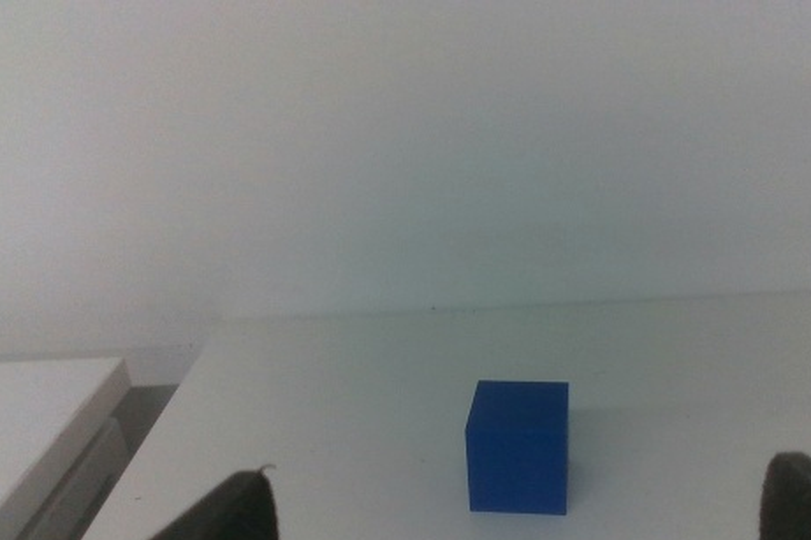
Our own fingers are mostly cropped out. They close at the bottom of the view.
Estimate the straight-line distance from the gripper tips to the blue cube. No need to be exact. Spell it out.
Twenty-eight centimetres.
